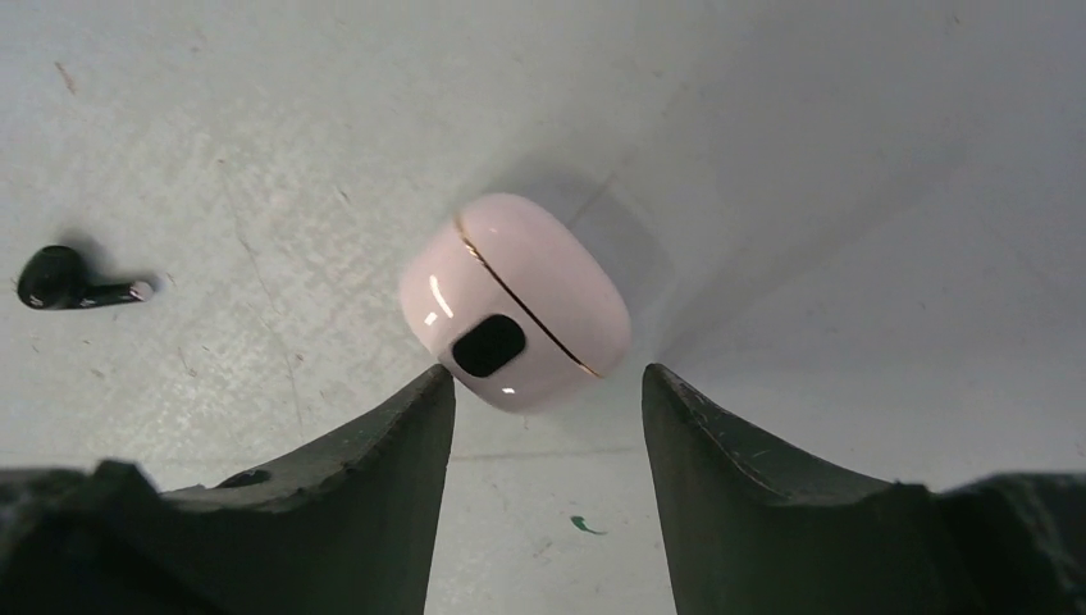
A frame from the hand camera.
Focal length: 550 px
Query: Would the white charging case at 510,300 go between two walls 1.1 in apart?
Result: nope
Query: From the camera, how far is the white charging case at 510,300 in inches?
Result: ~4.8 in
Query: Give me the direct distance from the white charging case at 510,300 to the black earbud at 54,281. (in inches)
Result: ~5.1 in
